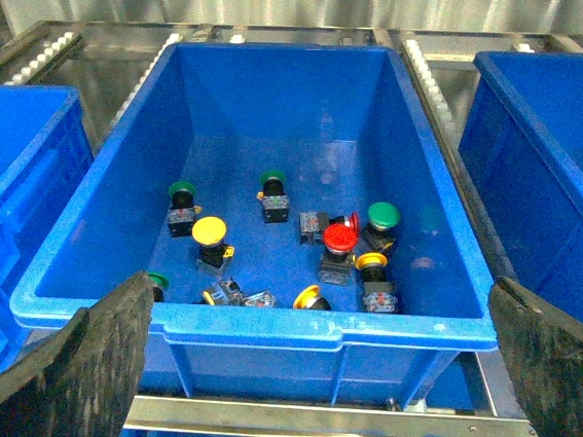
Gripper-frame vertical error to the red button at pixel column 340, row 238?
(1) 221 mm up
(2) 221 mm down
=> 2
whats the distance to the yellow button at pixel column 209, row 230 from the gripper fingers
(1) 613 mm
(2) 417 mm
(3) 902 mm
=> 2
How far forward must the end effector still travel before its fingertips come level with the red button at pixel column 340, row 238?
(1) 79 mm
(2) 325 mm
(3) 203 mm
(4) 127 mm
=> 2
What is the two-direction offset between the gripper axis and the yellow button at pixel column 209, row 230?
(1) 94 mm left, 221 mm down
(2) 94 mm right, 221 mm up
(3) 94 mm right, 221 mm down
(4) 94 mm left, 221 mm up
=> 1
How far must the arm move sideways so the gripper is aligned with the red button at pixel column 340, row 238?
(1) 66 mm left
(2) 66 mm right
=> 2
